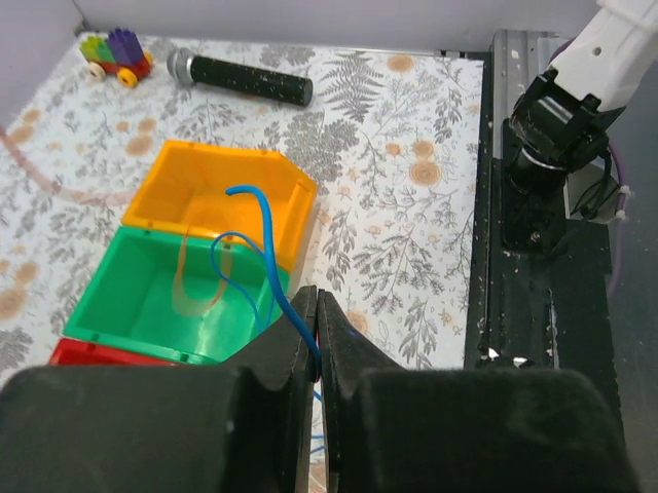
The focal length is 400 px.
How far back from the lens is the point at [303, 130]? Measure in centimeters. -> 56.7
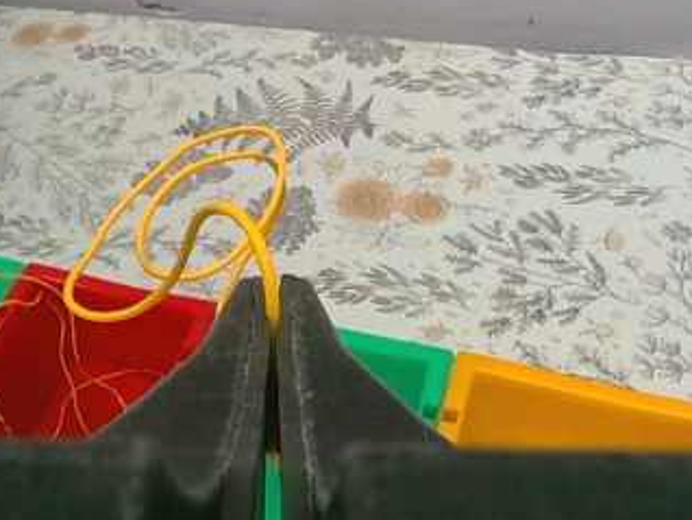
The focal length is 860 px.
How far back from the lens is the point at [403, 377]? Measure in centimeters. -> 41.6
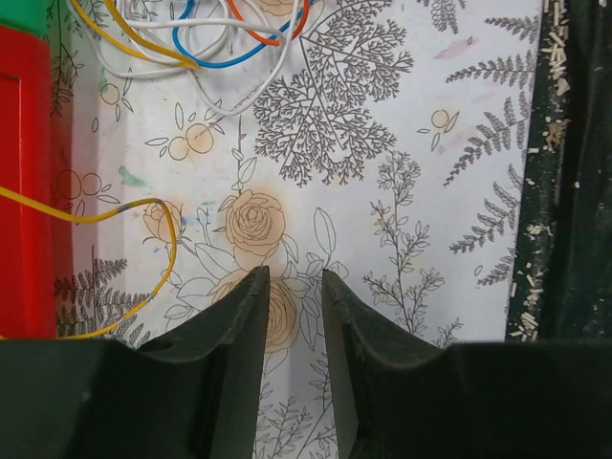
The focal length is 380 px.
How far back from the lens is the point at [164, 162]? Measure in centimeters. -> 16.0
